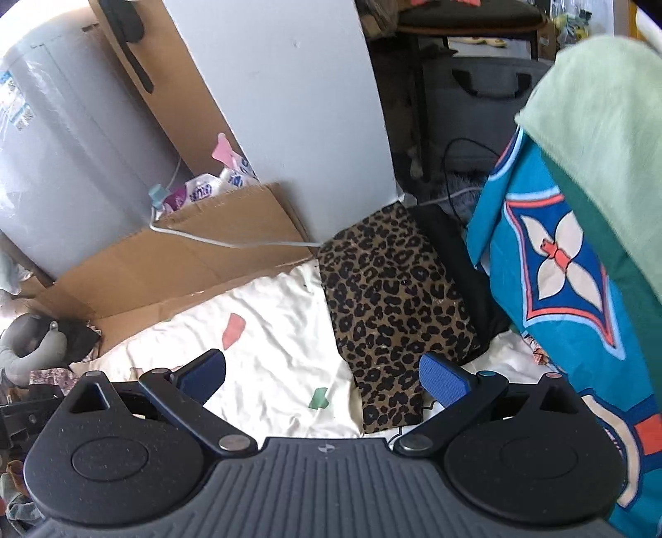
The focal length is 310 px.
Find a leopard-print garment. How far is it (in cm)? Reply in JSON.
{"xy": [396, 307], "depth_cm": 45.1}
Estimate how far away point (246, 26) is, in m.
0.293
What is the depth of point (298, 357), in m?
0.531
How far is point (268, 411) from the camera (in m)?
0.491
